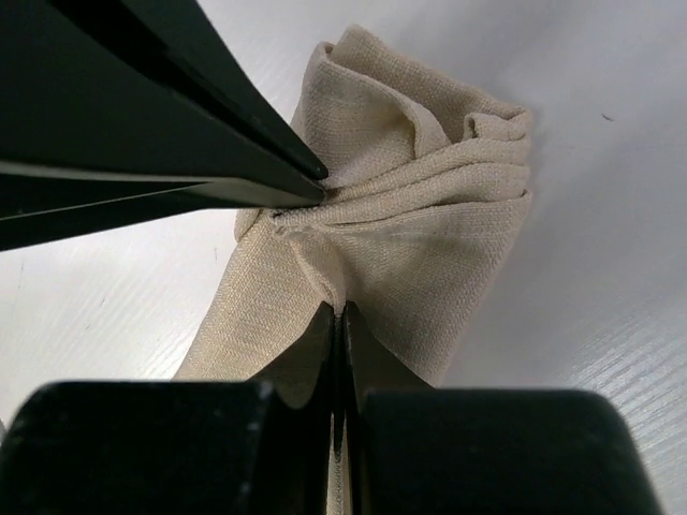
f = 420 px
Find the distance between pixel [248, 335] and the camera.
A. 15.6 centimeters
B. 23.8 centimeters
A. 15.6 centimeters

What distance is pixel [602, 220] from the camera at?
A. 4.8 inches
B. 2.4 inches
A. 4.8 inches

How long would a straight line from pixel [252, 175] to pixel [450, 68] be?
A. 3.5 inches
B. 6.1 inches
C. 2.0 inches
A. 3.5 inches

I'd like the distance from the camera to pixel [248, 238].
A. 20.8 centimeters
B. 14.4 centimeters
B. 14.4 centimeters

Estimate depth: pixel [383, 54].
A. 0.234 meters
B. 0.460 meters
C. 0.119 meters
C. 0.119 meters

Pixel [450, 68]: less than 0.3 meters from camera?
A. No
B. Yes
B. Yes

